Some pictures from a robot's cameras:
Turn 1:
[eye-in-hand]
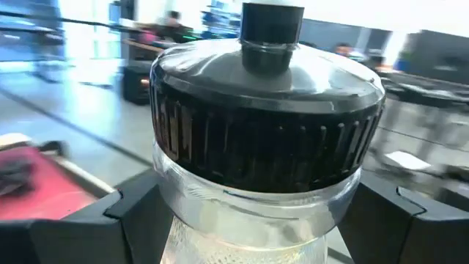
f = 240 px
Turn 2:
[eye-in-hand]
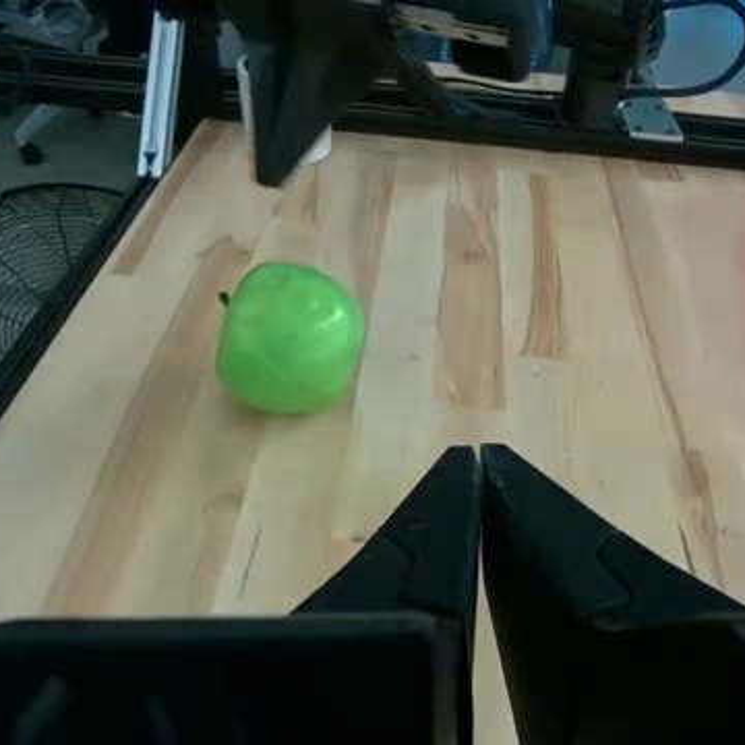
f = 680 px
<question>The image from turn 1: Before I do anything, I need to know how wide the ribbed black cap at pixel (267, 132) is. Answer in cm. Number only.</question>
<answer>4.0</answer>
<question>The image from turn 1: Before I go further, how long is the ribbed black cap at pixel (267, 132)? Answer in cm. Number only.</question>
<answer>6.1</answer>
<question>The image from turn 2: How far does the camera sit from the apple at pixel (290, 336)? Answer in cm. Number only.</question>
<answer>33.3</answer>
